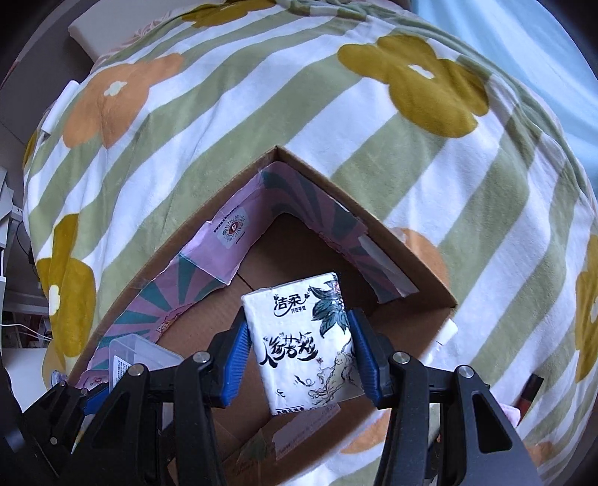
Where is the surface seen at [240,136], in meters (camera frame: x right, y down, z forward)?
(-0.073, -0.146, 0.248)

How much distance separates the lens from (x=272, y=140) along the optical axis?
0.246 m

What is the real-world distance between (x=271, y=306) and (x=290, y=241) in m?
0.132

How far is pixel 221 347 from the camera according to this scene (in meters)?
0.082

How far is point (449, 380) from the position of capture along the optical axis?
0.203 ft

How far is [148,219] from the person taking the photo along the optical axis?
0.239 metres

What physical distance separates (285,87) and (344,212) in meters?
0.228

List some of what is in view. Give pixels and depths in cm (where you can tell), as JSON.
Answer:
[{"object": "tissue pack", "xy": [307, 340], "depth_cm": 9.5}, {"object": "box", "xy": [404, 277], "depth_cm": 14.5}, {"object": "clear case", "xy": [138, 351]}]

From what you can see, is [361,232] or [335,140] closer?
[361,232]

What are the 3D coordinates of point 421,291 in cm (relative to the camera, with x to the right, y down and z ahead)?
(8.4, 2.5, 14.0)

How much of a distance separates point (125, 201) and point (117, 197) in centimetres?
2.3

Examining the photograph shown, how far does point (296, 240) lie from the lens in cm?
22.8

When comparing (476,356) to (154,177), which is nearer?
(476,356)

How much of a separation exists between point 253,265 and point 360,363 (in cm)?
16.2

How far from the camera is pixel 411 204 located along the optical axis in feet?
0.735

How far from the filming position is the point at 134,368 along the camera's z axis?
2.38 inches

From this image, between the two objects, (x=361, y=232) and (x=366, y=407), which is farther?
(x=361, y=232)

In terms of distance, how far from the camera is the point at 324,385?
0.089 meters
